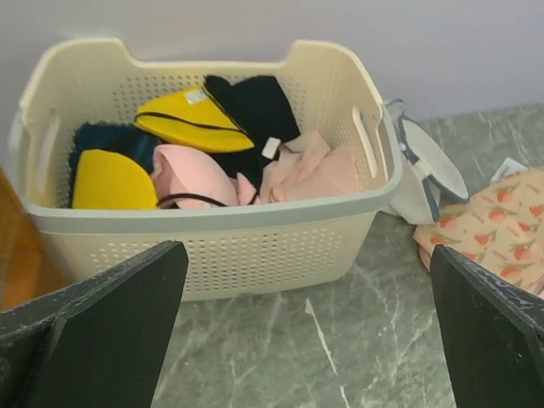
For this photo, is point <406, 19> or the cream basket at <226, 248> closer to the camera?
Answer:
the cream basket at <226, 248>
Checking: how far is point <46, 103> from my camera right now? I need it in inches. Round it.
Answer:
about 21 in
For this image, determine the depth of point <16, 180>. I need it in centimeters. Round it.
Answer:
about 43 cm
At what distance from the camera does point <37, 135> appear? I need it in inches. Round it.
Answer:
about 20 in
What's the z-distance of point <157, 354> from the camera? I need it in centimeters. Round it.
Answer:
about 13 cm
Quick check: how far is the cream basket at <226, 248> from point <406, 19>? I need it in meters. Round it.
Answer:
about 0.42 m
